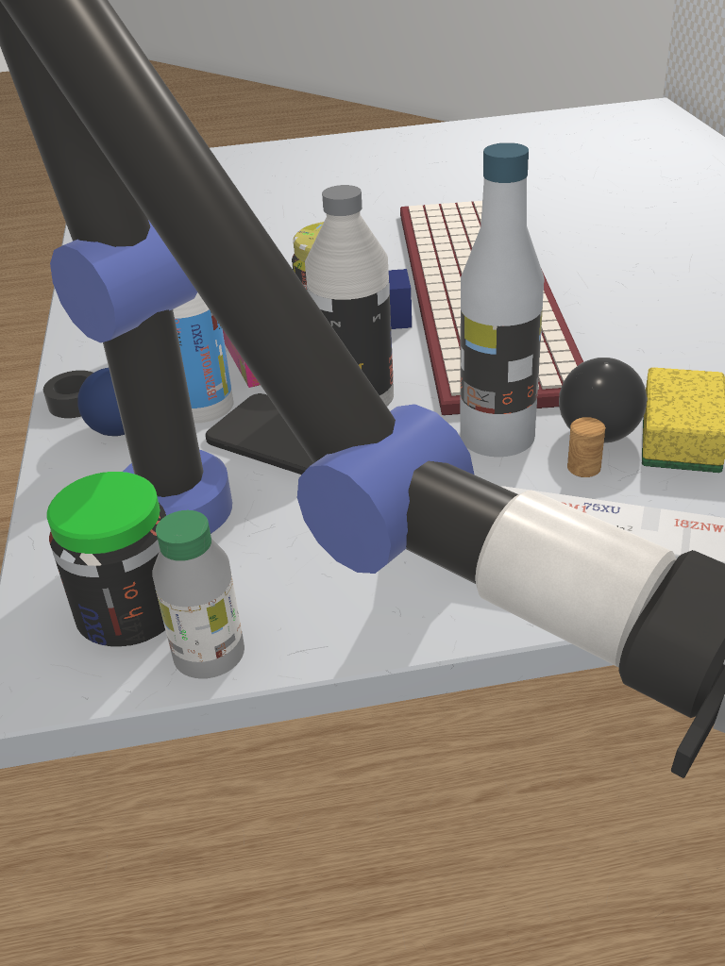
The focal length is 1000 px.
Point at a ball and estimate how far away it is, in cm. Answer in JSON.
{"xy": [604, 396], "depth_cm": 74.3}
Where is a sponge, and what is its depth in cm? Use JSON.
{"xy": [684, 420], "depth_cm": 74.3}
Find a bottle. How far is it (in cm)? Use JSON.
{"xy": [353, 285], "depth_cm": 76.7}
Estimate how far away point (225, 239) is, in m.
0.502
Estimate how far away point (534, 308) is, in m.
0.714
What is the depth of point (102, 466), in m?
0.801
